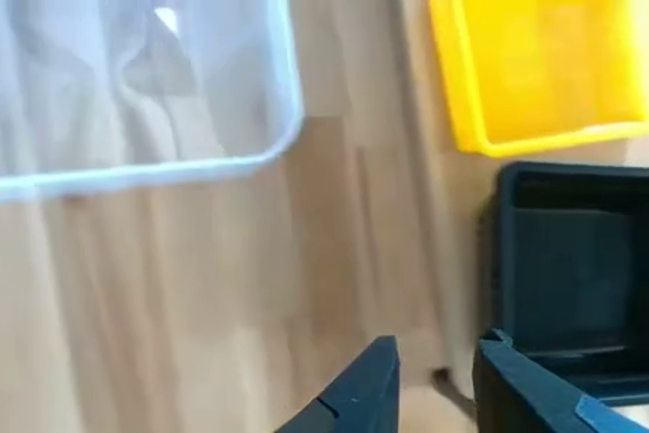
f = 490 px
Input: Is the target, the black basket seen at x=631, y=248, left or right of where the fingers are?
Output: right
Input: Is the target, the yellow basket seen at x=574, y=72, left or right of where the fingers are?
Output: right
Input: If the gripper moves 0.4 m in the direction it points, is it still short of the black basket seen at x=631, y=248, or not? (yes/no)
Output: no
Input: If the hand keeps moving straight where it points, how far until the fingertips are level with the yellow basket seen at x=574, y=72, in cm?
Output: 24
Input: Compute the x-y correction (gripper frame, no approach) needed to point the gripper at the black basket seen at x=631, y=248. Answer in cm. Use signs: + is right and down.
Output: (14, 4)
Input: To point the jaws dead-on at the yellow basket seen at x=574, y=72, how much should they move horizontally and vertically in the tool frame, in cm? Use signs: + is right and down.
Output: (11, -7)
